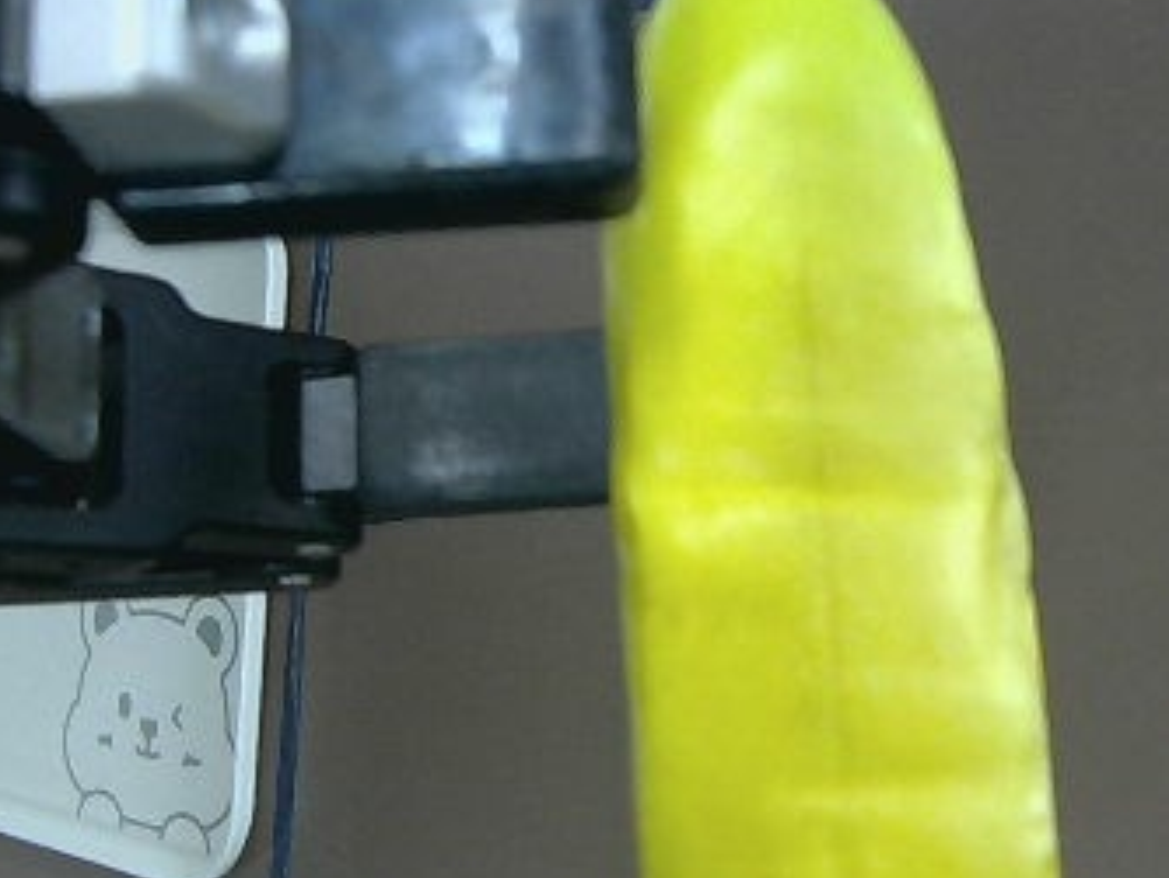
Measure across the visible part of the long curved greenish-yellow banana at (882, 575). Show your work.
Actual size ≈ 3.1 cm
Edge pixels: (624, 594), (1026, 565)
Apparent size = √((1026 − 624)² + (594 − 565)²) = 403 px
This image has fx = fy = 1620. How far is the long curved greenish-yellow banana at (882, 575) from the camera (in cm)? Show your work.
Depth = focal length × actual size ÷ apparent size = 1620 × 3.1 ÷ 403 = 12.5 cm
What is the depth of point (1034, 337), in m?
0.434
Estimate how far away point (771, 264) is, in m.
0.123
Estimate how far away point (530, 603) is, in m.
0.532
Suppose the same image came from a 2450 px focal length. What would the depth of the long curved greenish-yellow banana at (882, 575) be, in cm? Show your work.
Depth = focal length × actual size ÷ apparent size = 2450 × 3.1 ÷ 403 = 18.8 cm
